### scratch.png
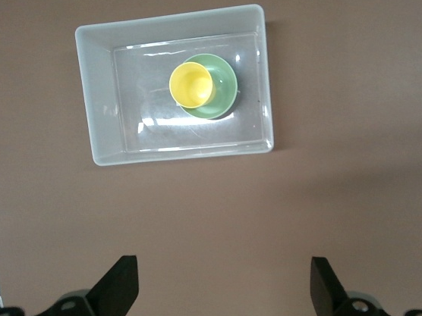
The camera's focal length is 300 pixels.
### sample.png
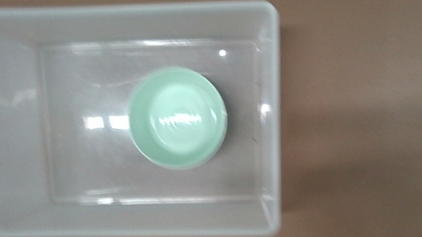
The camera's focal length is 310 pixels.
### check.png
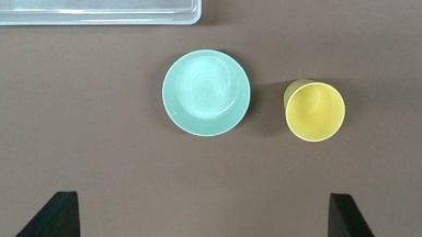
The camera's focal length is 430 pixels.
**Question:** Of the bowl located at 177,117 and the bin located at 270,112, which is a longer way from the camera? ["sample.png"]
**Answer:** the bowl

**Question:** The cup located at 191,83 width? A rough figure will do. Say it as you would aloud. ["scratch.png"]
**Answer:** three inches

